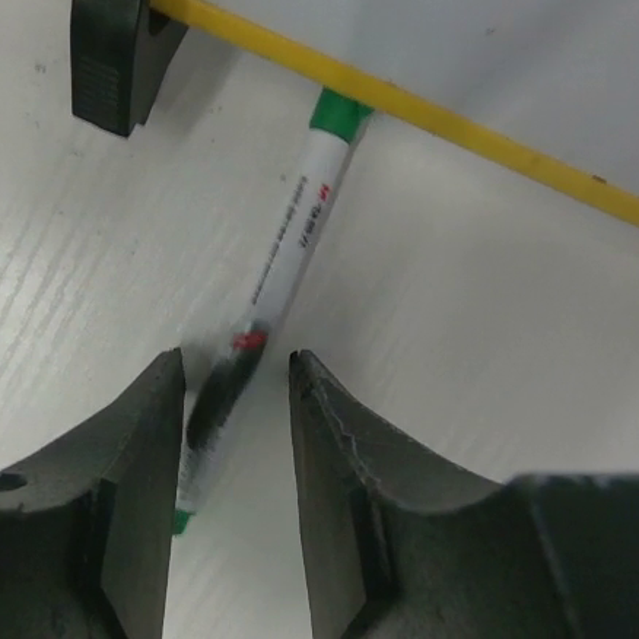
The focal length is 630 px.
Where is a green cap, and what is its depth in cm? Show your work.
Location: (342, 113)
Opposite edges: (315, 106), (359, 125)
Size in the image = √((359 − 315)² + (125 − 106)²) = 48 px
True size ≈ 1.1 cm
Distance from the camera = focal length × true size / size in the image = 630 × 1.1 / 48 = 14.4 cm
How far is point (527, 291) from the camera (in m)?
0.151
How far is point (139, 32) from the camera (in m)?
0.111
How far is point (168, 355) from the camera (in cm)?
13.9
